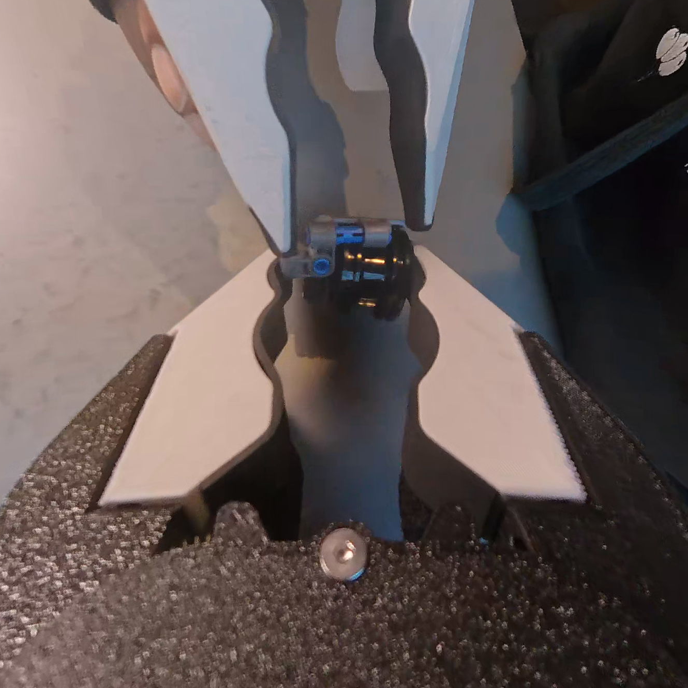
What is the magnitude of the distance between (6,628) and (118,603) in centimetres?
1.4

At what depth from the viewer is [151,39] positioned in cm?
9.2

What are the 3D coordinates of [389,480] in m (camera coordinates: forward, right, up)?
(0.156, 0.017, -0.047)

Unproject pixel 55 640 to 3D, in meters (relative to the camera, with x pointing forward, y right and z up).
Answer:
(0.051, -0.031, -0.031)

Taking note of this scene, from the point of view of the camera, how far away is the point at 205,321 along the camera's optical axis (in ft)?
0.325

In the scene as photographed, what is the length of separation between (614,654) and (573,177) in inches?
6.20

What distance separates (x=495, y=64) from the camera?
212mm

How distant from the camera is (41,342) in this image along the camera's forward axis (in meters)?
0.134

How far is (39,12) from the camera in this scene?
0.490 ft

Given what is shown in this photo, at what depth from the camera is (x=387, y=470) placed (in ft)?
0.515

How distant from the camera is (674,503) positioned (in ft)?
0.210

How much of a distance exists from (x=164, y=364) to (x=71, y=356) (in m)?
0.068

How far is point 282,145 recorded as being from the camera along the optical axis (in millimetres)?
89

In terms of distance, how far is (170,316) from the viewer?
145mm

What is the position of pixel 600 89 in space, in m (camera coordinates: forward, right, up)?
(0.180, 0.122, 0.122)
